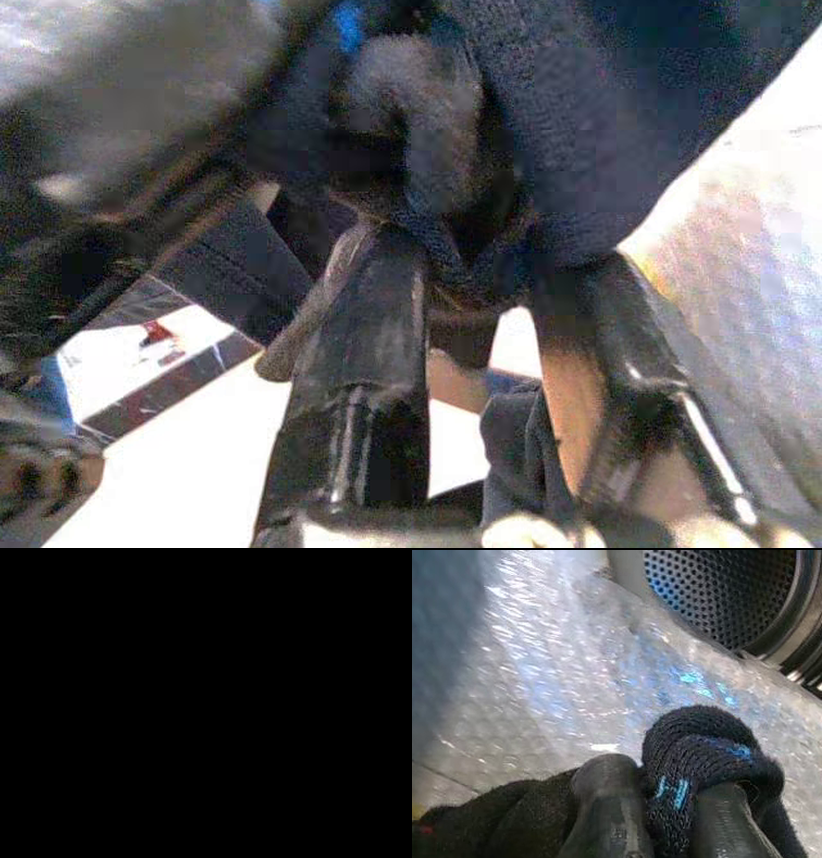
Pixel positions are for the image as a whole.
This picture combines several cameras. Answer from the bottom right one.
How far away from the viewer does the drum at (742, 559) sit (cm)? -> I'd estimate 74.4 cm.
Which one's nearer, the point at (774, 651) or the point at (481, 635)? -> The point at (481, 635) is closest.
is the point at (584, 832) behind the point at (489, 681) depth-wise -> No.
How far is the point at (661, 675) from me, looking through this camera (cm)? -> Maybe 21.1 cm.
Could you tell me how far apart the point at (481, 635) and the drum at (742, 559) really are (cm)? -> Around 64.6 cm, point to point.
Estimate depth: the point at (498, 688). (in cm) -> I'd estimate 19.8 cm.
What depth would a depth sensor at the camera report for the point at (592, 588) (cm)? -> It's 20.5 cm away.
